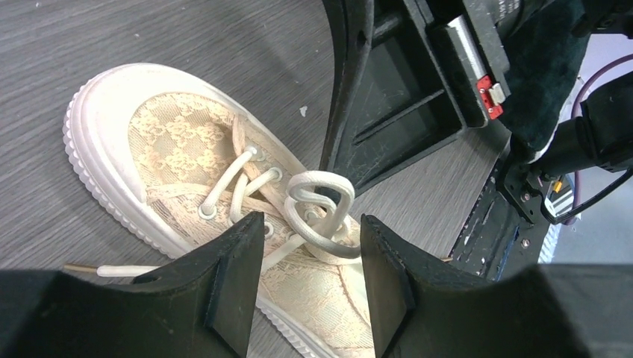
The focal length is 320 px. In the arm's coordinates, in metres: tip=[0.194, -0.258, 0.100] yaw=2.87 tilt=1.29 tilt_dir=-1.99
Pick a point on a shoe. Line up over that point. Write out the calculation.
Shoe: pixel (181, 163)
Going straight down, the gripper lands at: (296, 227)
Offset right in the picture ~ -0.057 m
Offset up in the picture ~ 0.036 m
Picture right, in the arm's axes = (cos(yaw), sin(yaw)) = (cos(2.87), sin(2.87)) = (-0.963, 0.268)
Picture up, in the arm's axes = (-sin(yaw), cos(yaw)) = (-0.268, -0.963)
Move = offset right * picture right + offset up * picture up = -0.057 * (-0.963, 0.268) + 0.036 * (-0.268, -0.963) = (0.045, -0.050) m
Target = tip + move = (0.194, -0.258) + (0.045, -0.050) = (0.239, -0.308) m
Distance to move = sqrt(0.045**2 + (-0.050)**2) = 0.067 m
Lined up to begin with (within 0.02 m)? 0.067 >= 0.02, so no
